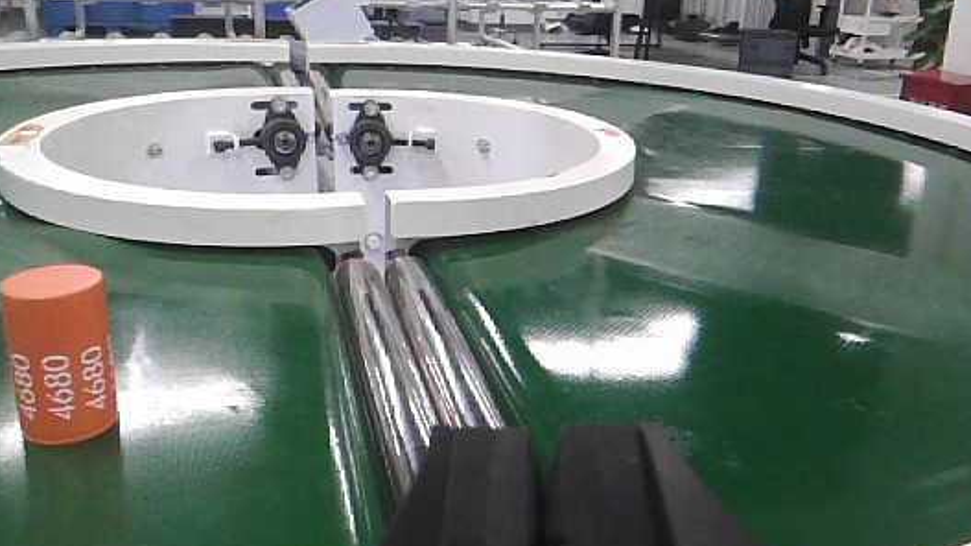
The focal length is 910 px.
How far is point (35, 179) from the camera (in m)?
0.74
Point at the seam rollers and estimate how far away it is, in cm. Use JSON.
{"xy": [397, 364], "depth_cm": 54.2}
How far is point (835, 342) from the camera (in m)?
0.61
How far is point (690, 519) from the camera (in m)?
0.10
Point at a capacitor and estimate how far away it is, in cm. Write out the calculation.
Location: (58, 356)
Opposite edges: (49, 267), (71, 443)
Apparent size = sqrt((71 - 49)^2 + (443 - 267)^2) = 177 px
Real size ≈ 8.6 cm
Distance = focal length * real size / apparent size = 910 * 8.6 / 177 = 44.2 cm
